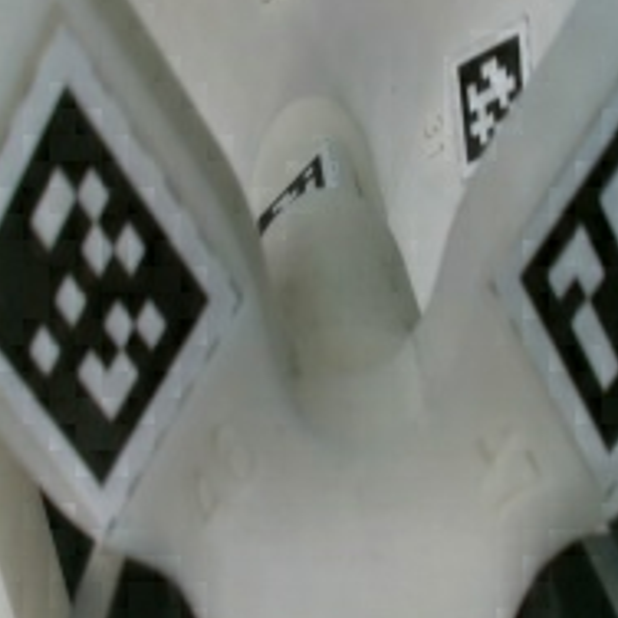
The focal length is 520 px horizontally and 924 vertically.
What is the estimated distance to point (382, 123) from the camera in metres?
0.168

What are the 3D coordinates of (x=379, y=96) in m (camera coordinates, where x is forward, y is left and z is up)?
(0.167, -0.023, 0.039)

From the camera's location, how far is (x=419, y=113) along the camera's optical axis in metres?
0.169

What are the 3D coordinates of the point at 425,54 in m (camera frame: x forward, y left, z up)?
(0.166, -0.038, 0.046)

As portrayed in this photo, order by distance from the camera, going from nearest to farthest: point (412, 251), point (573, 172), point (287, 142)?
1. point (573, 172)
2. point (287, 142)
3. point (412, 251)

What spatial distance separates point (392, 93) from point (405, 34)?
11 mm

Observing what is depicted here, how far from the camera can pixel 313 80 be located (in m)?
0.163

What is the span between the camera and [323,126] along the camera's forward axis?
6.21 inches

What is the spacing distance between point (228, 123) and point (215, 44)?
14 millimetres

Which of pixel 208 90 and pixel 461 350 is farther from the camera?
pixel 208 90

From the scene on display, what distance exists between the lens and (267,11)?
0.517 feet

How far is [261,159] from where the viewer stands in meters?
0.163

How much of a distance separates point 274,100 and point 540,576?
115 mm

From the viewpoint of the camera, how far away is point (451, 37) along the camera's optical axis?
0.165 meters

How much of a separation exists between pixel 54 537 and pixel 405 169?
0.511ft

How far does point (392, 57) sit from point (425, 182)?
0.026 m

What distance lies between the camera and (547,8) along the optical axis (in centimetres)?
16.4

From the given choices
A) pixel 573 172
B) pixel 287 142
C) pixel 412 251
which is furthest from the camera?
pixel 412 251

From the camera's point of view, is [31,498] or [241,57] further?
[31,498]

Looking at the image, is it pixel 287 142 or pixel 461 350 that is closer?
pixel 461 350

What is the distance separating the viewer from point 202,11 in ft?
0.512

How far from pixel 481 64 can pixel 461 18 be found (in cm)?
1.1

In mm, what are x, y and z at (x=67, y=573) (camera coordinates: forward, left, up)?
(212, 96, -59)
